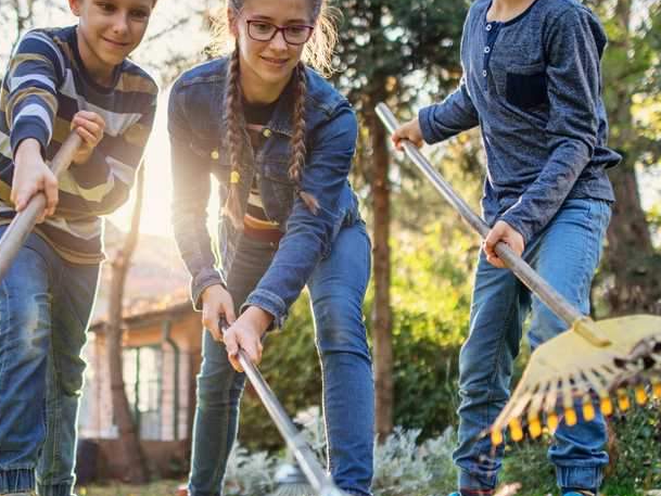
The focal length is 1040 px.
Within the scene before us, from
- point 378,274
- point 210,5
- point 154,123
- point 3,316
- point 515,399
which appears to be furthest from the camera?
point 210,5

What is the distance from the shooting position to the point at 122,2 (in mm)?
3486

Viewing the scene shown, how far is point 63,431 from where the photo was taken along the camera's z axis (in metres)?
3.79

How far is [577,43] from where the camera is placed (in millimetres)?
3487

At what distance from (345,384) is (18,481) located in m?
1.11

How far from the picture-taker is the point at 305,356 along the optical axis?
13.2 metres

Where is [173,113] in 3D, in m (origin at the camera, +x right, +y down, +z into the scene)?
(-0.57, -0.48, 3.72)

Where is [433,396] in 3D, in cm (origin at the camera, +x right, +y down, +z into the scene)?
(118, 171, 1197)

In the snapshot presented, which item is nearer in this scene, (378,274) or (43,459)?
(43,459)

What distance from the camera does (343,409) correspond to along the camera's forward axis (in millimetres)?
3431

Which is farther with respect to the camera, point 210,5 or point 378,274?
point 210,5

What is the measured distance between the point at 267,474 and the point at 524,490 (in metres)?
2.96

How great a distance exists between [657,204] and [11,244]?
1600cm

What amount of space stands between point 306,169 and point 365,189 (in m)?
7.84

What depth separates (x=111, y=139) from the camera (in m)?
3.75

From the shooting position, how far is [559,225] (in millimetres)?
3464

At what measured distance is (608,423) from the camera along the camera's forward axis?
6.48 meters

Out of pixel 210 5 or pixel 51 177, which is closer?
pixel 51 177

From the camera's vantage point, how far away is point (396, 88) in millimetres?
10465

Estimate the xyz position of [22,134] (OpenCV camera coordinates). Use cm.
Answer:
(-95, -35, 317)

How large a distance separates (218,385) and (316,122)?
995 millimetres

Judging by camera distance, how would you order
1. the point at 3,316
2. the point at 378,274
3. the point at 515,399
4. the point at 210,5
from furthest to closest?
the point at 210,5
the point at 378,274
the point at 3,316
the point at 515,399

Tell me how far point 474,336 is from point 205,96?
1260 mm
